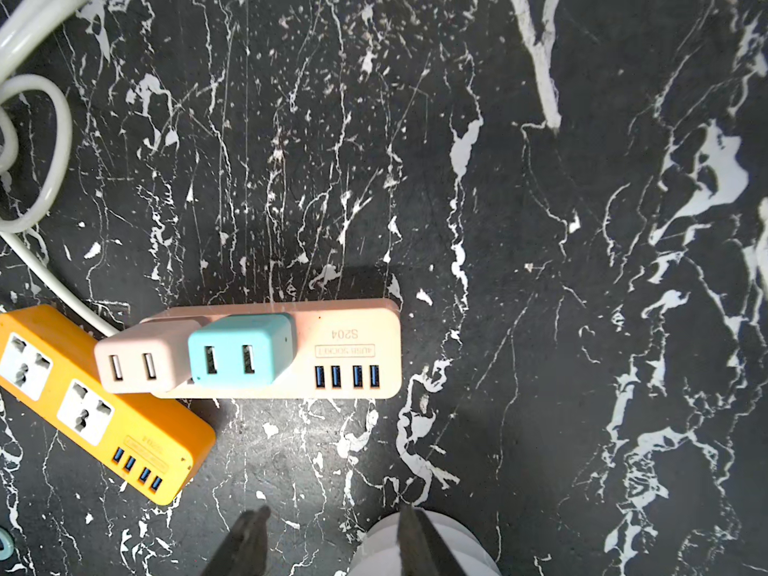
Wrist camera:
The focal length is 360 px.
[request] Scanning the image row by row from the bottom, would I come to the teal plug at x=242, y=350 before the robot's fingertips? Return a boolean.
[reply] False
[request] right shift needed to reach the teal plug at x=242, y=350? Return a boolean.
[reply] False
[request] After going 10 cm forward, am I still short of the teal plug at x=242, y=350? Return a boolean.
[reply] False
